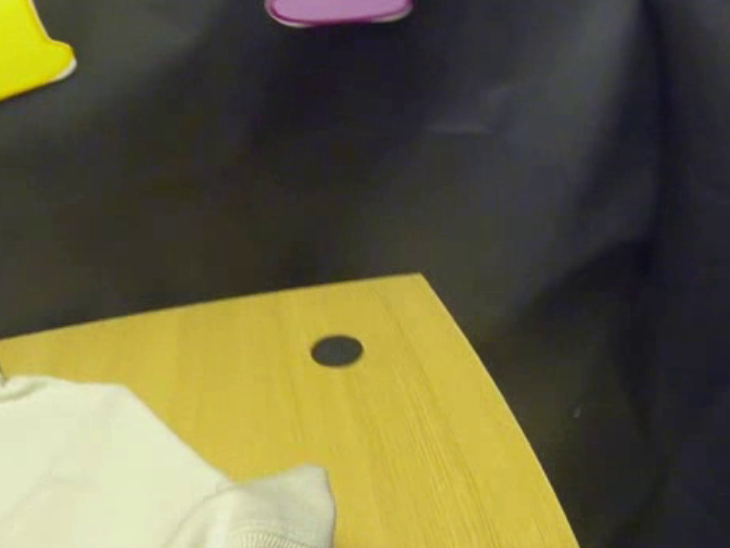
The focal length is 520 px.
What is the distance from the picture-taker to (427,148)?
2.038 feet

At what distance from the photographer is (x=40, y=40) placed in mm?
441

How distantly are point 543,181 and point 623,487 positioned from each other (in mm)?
554

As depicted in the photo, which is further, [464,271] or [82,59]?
[464,271]

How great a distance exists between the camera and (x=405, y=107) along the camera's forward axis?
59.2 centimetres

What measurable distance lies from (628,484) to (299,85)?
0.81 meters

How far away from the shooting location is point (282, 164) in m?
0.59

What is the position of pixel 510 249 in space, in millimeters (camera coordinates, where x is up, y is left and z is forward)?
(48, -211, 711)

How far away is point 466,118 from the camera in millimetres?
612

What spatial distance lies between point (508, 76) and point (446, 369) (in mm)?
426

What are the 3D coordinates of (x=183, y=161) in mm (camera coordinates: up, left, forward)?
(158, 200, 558)

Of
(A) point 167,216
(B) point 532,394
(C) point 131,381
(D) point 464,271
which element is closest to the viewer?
(C) point 131,381

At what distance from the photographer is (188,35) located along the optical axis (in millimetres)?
491

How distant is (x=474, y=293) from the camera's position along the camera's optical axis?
73.4 centimetres

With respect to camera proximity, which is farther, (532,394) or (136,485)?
(532,394)

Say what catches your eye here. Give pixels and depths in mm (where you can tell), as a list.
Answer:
- sleeve [243, 545]
- wooden worktop [455, 506]: 354 mm

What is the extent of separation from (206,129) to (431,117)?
268 mm

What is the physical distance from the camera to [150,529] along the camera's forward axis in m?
0.31
